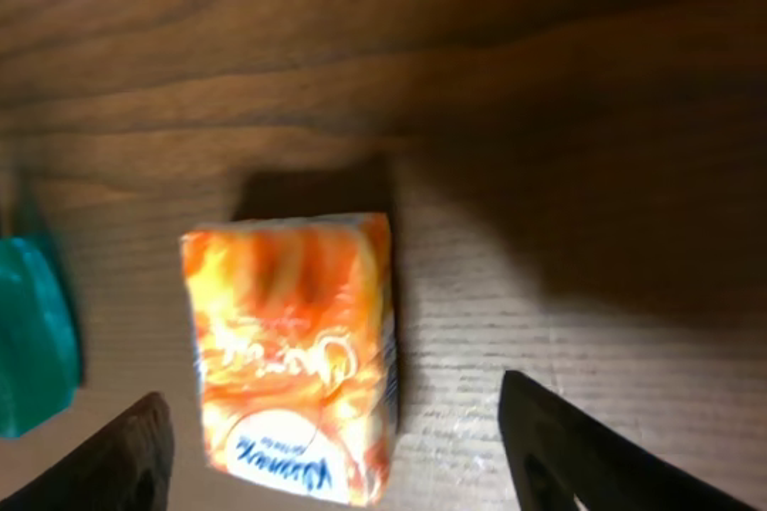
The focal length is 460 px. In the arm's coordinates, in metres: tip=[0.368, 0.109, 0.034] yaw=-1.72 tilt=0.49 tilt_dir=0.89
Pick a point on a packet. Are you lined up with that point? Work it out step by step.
Packet: at (293, 348)
Going straight down, the gripper lands at: (349, 386)
Error right in the image ≈ -0.013 m
Error up in the image ≈ 0.008 m
Image right, in the arm's axes = (cos(yaw), sin(yaw)) = (cos(-1.72), sin(-1.72)) = (-0.149, -0.989)
Image up, in the arm's axes = (-sin(yaw), cos(yaw)) = (0.989, -0.149)
Move = error right × image right + error up × image up = -0.013 × (-0.149, -0.989) + 0.008 × (0.989, -0.149) = (0.010, 0.012) m
Target = tip + move = (0.368, 0.109) + (0.010, 0.012) = (0.378, 0.121) m
Length of the move = √(0.010² + 0.012²) = 0.016 m
Lined up (within 0.02 m)? 0.016 < 0.02, so yes
